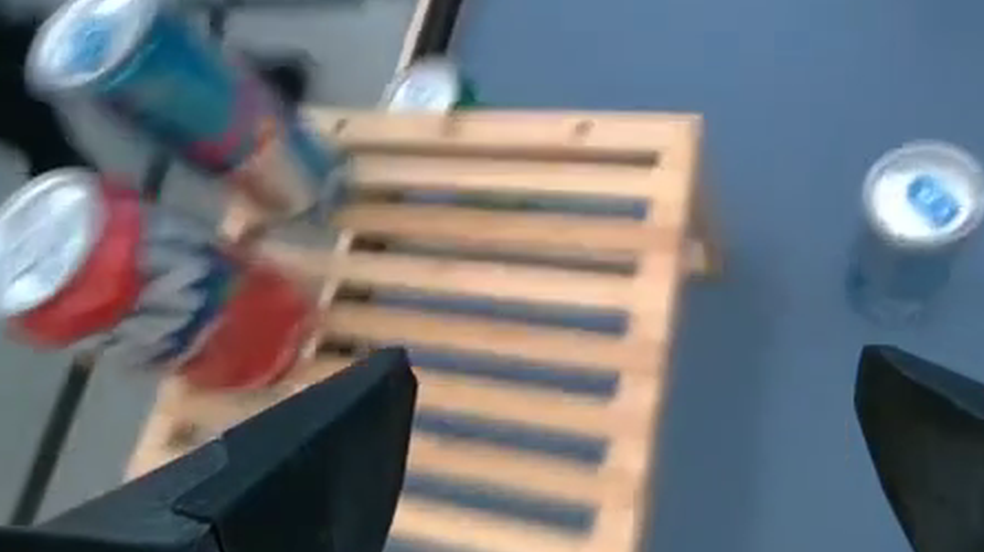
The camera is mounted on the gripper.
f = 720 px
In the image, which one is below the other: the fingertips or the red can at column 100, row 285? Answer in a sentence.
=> The fingertips appear below the red can at column 100, row 285 in the image.
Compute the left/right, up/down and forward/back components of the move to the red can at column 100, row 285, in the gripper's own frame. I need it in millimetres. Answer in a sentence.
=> The hand-frame displacement from the fingertips to the red can at column 100, row 285 is 170 millimetres to the left, 35 millimetres down and 126 millimetres forward.
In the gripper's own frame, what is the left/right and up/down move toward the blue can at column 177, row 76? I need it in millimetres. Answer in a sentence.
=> In the gripper frame, pointing the fingers straight at the blue can at column 177, row 76 calls for a shift of 163 millimetres to the left and 28 millimetres up.
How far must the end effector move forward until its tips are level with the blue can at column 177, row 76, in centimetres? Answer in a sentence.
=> Only counting the approach direction, the blue can at column 177, row 76 is forward of the fingertip plane by 18.6 centimetres.
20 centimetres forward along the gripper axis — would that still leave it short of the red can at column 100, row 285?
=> No.
